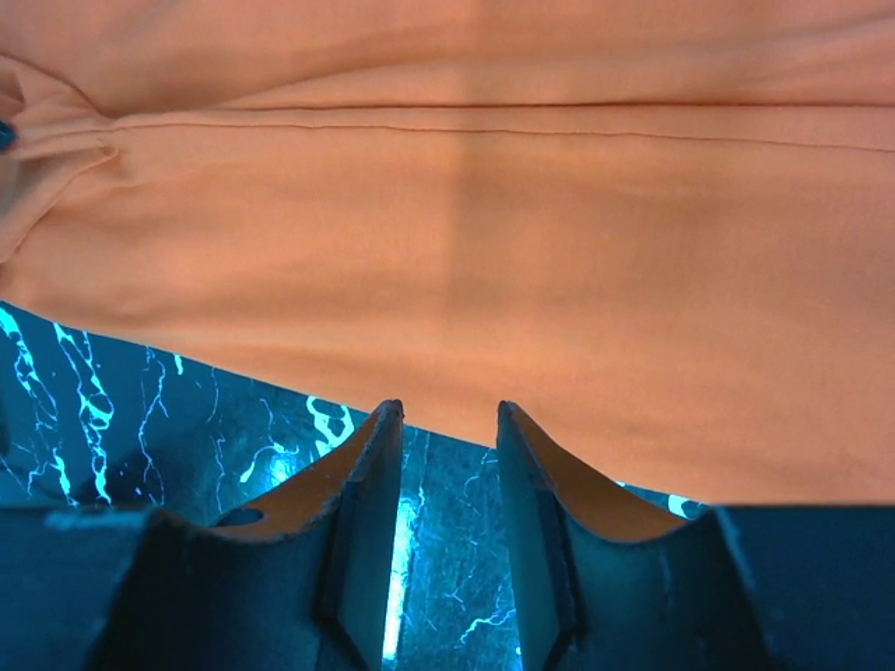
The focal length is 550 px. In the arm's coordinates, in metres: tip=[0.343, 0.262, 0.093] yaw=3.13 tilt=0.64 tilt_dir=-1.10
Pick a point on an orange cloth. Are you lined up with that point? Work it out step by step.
Orange cloth: pixel (604, 215)
Spot straight below the gripper: (512, 333)
Offset right in the picture: about 0.032 m
Offset up in the picture: about 0.047 m
Picture right, in the arm's axes = (cos(yaw), sin(yaw)) = (cos(3.13), sin(3.13)) = (-1.000, 0.012)
Picture up, in the arm's axes = (-sin(yaw), cos(yaw)) = (-0.012, -1.000)
Move = offset right * picture right + offset up * picture up = 0.032 * (-1.000, 0.012) + 0.047 * (-0.012, -1.000) = (-0.033, -0.047) m
Goal = tip + move = (0.343, 0.262) + (-0.033, -0.047) = (0.310, 0.215) m
Distance to move = sqrt((-0.033)^2 + (-0.047)^2) = 0.057 m
Lined up (within 0.02 m)? 0.057 >= 0.02, so no
